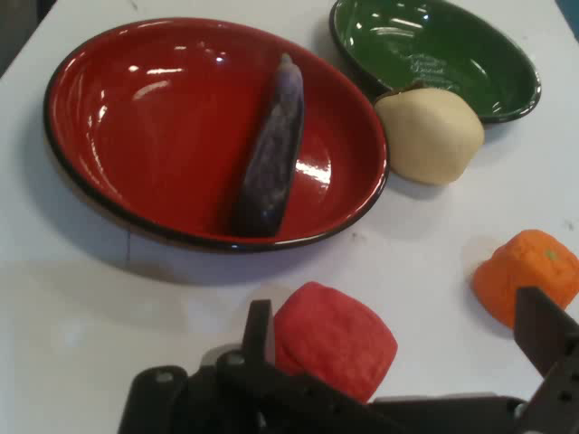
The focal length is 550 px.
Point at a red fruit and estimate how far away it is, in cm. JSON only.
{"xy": [335, 339], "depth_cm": 26.4}
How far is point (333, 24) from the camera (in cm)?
52.5
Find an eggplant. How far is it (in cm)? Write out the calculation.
Position in the image: (272, 154)
Opposite edges: (255, 143), (297, 155)
Apparent size = √((297 - 255)² + (155 - 143)²) = 44 px
Actual size ≈ 3.1 cm
Distance = focal length · actual size / apparent size = 550 · 3.1 / 44 = 38.8 cm
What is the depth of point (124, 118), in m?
0.410
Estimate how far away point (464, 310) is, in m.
0.378
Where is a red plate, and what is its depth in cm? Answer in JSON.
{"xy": [128, 118], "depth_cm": 41.1}
